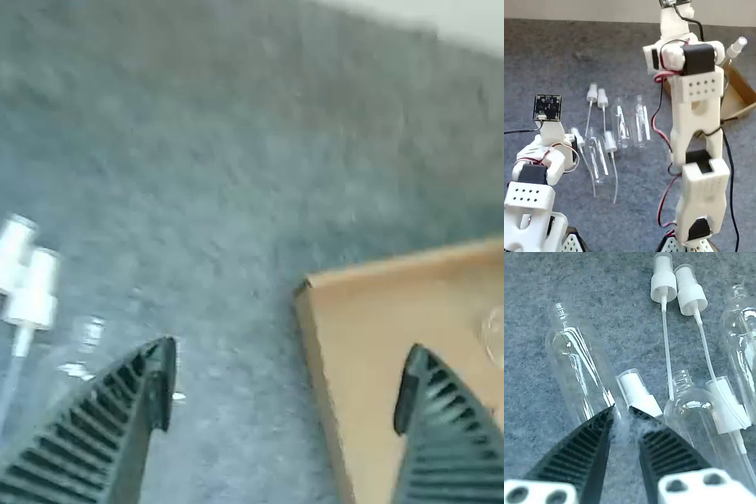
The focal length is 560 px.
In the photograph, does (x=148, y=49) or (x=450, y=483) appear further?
(x=148, y=49)

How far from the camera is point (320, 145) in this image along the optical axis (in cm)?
34.2

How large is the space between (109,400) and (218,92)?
0.271 m

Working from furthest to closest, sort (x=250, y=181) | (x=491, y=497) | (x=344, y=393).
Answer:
(x=250, y=181) > (x=344, y=393) > (x=491, y=497)

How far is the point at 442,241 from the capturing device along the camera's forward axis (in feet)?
1.097

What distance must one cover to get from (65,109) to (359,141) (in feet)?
0.586

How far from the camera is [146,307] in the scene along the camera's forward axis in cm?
30.8

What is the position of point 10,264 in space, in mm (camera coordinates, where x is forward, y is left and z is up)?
(290, 127, -6)

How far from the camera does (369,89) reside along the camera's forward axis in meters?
0.354

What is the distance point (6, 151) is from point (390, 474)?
10.92 inches

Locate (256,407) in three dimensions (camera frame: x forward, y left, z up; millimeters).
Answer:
(301, -2, -83)

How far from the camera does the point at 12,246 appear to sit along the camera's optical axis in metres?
0.293

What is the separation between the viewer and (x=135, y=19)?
0.351 meters

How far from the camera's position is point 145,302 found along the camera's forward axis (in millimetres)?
309

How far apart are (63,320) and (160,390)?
0.205 metres

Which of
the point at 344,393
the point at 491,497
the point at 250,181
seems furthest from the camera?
the point at 250,181

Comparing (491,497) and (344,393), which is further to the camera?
(344,393)

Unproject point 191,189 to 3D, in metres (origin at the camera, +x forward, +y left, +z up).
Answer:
(0.328, 0.035, 0.037)

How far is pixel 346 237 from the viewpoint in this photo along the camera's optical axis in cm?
32.9

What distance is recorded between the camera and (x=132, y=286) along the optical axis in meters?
0.310

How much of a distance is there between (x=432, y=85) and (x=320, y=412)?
211 mm

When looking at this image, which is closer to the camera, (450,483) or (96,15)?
(450,483)

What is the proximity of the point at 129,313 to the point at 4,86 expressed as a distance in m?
0.159
